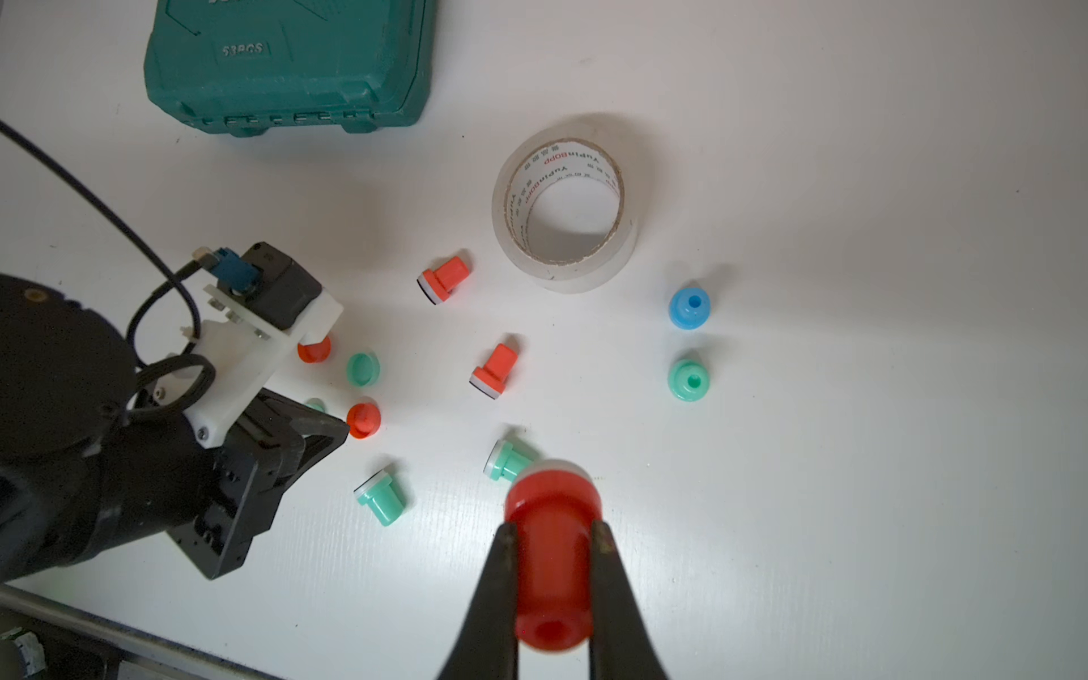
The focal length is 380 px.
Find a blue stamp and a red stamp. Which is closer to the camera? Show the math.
Blue stamp: pixel (688, 307), depth ≈ 24.0 cm
Red stamp: pixel (553, 565), depth ≈ 7.8 cm
Depths: 7.8 < 24.0
Closer: red stamp
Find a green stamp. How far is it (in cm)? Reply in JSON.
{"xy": [688, 379], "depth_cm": 24.4}
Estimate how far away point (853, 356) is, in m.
0.248
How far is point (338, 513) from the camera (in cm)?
31.0
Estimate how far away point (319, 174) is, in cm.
34.2
